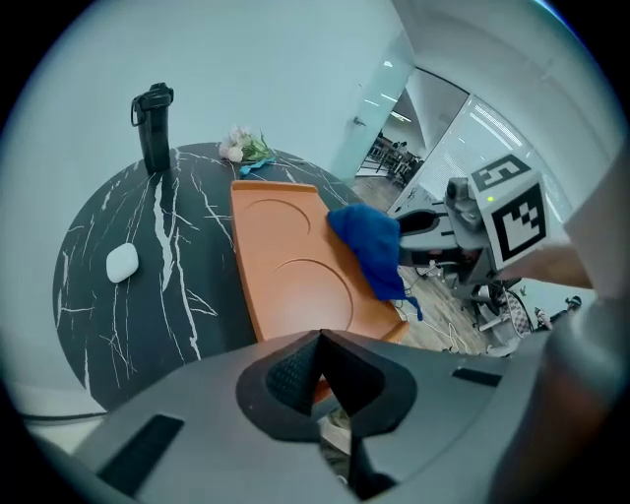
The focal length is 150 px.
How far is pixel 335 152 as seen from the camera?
168.6 centimetres

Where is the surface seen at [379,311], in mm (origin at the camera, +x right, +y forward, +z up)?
(66, 145, -60)

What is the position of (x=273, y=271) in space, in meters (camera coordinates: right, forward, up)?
(-0.040, 0.131, -0.015)

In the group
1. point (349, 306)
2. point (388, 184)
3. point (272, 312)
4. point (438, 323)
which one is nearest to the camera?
point (272, 312)

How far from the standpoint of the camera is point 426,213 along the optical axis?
0.154 meters

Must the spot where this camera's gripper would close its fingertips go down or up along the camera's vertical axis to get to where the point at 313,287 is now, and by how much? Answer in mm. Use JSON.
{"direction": "up", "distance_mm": 23}

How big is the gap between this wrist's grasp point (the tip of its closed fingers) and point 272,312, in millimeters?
45

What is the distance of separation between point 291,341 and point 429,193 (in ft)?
6.950

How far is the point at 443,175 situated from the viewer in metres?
1.612

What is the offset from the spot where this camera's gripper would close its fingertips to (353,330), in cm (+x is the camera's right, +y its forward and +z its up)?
(2.6, 1.8, -1.7)

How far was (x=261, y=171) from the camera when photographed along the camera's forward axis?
37.5cm

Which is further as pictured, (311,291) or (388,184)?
(388,184)

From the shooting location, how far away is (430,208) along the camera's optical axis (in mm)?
154

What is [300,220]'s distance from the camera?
0.178 meters

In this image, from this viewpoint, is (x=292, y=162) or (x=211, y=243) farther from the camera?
(x=292, y=162)

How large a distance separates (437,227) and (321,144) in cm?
178.9

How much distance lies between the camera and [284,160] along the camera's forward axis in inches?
18.94

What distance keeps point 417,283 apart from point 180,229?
74.07 inches

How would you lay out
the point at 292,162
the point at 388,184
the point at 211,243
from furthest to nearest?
the point at 388,184 > the point at 292,162 > the point at 211,243

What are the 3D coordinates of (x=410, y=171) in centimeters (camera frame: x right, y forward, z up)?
(246.5, 322.4, 217.9)

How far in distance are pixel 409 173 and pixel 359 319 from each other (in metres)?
4.518

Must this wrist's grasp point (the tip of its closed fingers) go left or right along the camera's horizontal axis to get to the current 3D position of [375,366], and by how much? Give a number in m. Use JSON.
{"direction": "right", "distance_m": 0.019}

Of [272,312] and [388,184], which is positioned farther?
[388,184]

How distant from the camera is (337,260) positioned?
6.20 inches

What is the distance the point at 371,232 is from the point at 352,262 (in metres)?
0.039

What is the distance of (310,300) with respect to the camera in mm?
128

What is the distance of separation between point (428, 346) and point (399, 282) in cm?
145.1
